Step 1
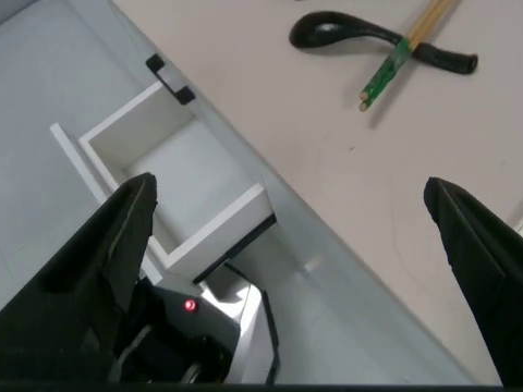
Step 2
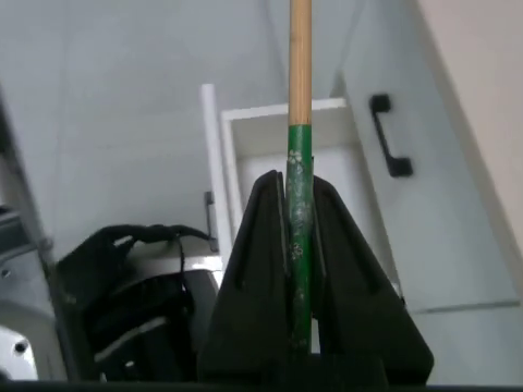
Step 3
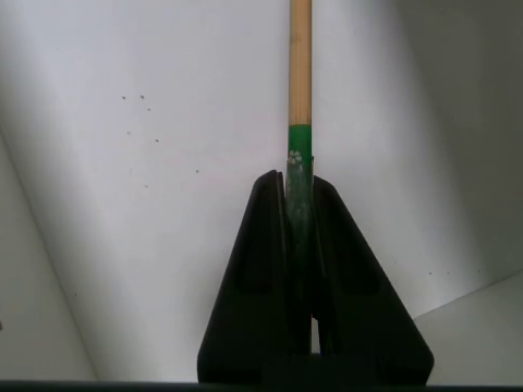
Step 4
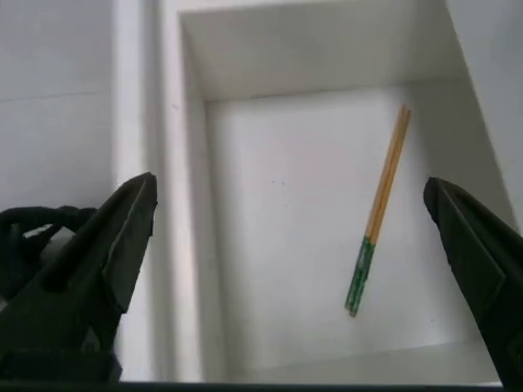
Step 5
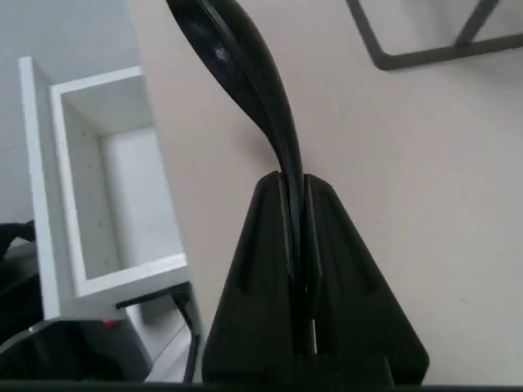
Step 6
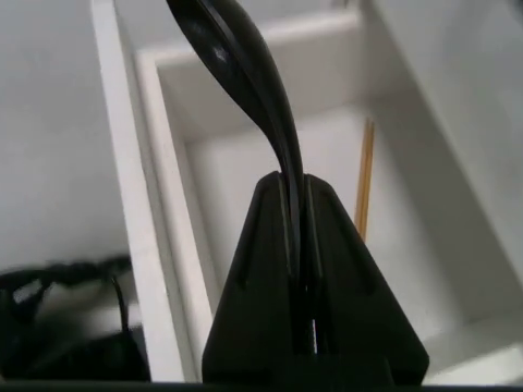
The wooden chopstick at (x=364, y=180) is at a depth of 42.2 cm.
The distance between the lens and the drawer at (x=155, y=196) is 25.3 cm.
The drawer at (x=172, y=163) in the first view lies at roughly 80.0 cm from the camera.
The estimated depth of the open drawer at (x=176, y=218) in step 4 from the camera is 24.6 cm.
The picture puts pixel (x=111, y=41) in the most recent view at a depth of 28.2 cm.
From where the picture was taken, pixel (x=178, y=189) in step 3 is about 21.2 cm away.
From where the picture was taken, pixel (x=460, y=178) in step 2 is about 26.8 cm away.
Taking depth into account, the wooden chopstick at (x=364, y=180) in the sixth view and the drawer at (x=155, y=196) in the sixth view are 26.1 cm apart.
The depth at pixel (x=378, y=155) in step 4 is 41.1 cm.
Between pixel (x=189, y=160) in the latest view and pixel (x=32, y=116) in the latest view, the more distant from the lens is pixel (x=32, y=116) in the latest view.
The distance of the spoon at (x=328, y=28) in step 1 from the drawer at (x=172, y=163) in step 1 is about 55.1 cm.
